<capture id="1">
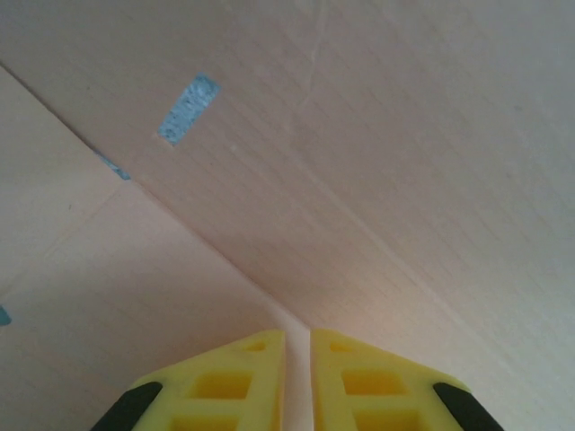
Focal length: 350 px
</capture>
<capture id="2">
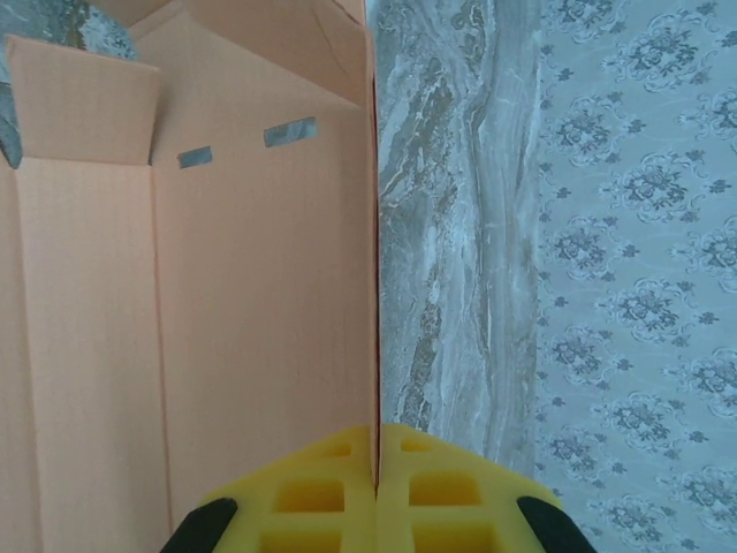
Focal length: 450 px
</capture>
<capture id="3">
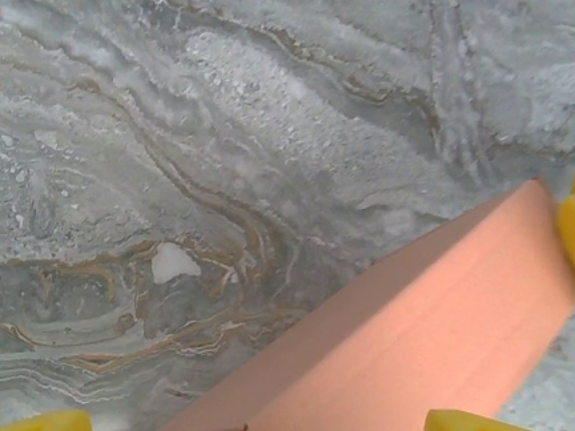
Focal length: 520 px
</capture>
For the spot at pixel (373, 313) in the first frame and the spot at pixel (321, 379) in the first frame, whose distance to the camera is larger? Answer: the spot at pixel (373, 313) in the first frame
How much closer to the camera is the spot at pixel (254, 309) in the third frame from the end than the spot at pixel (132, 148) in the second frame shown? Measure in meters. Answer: 0.058 m
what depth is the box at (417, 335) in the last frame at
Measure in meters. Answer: around 0.143 m
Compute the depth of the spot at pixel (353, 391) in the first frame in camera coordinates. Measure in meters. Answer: around 0.071 m
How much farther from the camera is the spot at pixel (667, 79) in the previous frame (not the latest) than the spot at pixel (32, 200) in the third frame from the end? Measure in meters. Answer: 0.308 m
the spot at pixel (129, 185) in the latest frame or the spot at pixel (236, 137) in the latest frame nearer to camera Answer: the spot at pixel (129, 185) in the latest frame
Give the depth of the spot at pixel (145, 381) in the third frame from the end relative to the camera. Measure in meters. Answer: around 0.064 m
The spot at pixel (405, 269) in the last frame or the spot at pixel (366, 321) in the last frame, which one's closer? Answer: the spot at pixel (366, 321) in the last frame
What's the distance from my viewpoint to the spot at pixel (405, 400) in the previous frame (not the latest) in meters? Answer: around 0.310 m
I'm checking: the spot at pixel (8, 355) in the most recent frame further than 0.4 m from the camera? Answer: no
